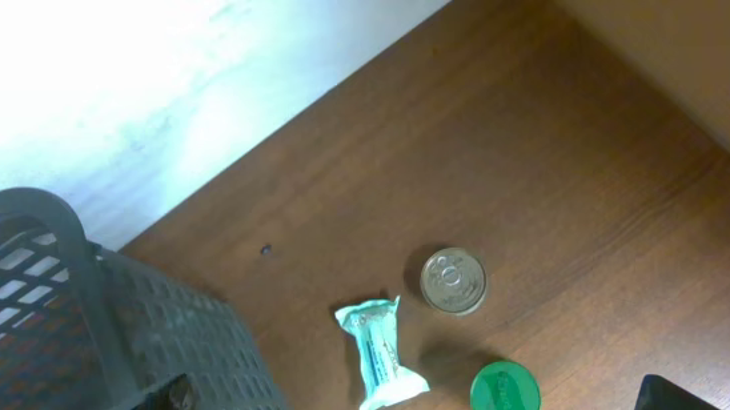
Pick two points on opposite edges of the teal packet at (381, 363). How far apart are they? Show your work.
Physical span ~ 11.5 cm
Edges: (362, 304), (395, 402)
Apparent span = sqrt((395 - 362)**2 + (402 - 304)**2) = 103 px
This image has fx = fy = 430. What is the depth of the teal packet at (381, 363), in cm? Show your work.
Depth = focal length * physical span / apparent span = 430 * 11.5 / 103 = 48.0 cm
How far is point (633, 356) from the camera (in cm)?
46.9
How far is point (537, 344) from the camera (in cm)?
48.9
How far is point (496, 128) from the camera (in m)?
0.570
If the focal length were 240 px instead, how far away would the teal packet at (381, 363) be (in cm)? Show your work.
Depth = focal length * physical span / apparent span = 240 * 11.5 / 103 = 26.8 cm
